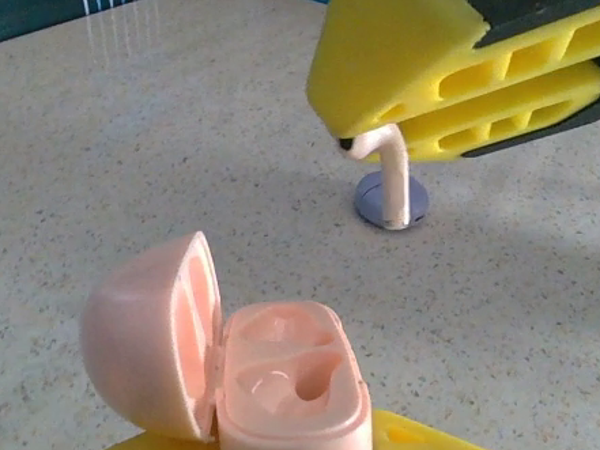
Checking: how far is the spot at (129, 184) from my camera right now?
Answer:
~36.8 cm
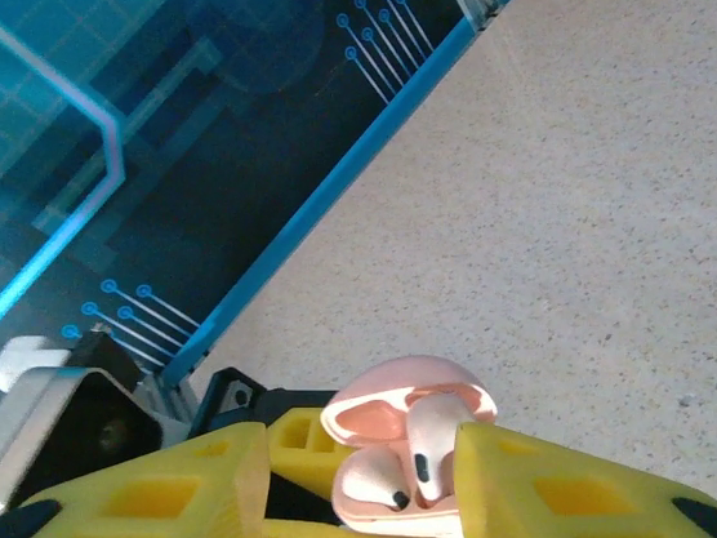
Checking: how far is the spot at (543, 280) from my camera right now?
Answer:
~42.3 cm
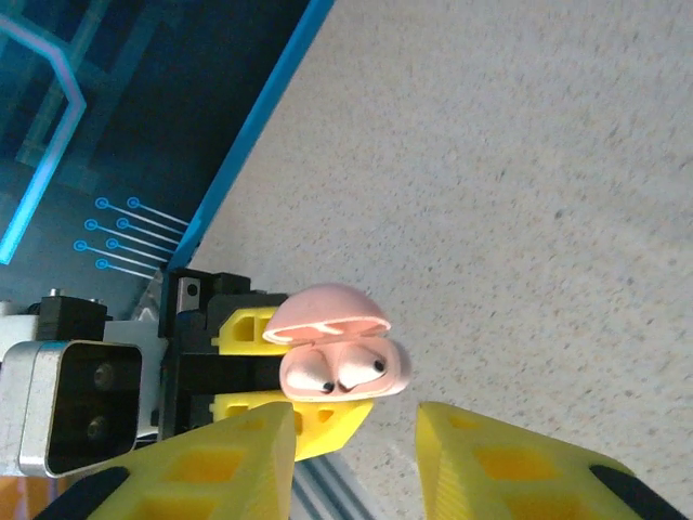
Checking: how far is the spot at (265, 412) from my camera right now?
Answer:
~8.3 cm
